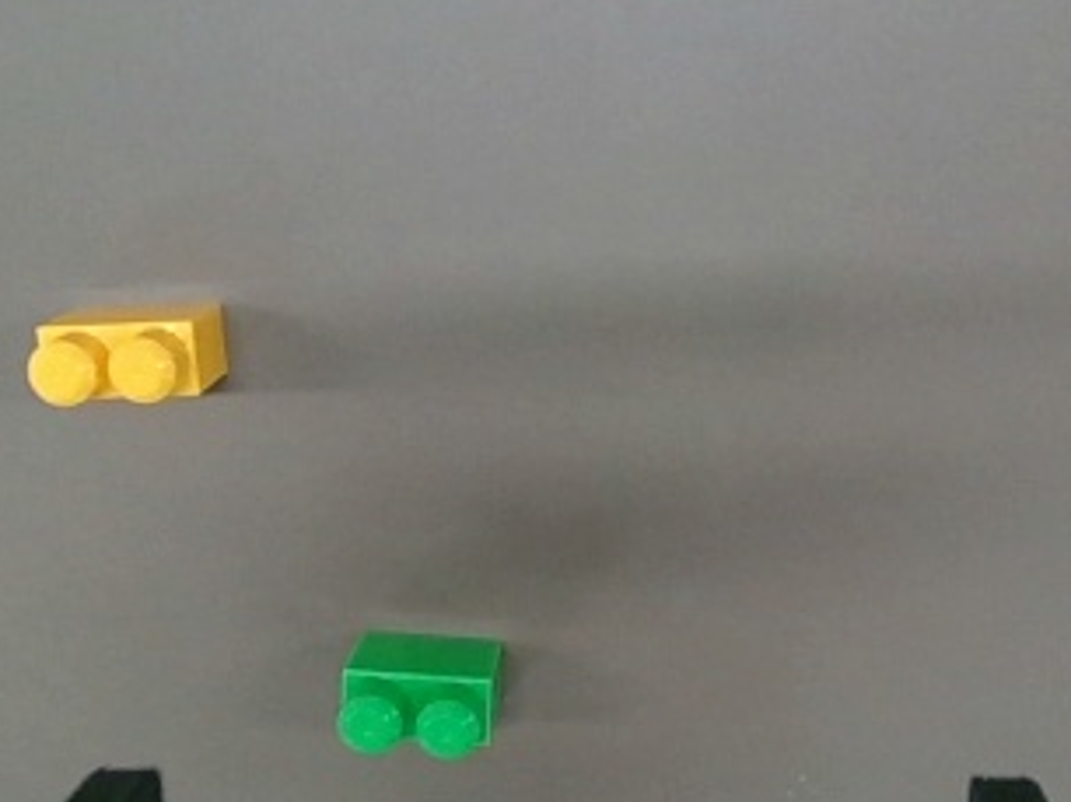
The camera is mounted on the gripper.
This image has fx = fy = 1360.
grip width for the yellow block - 1.4 in.
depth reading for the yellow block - 20.6 in.
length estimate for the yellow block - 2.9 in.
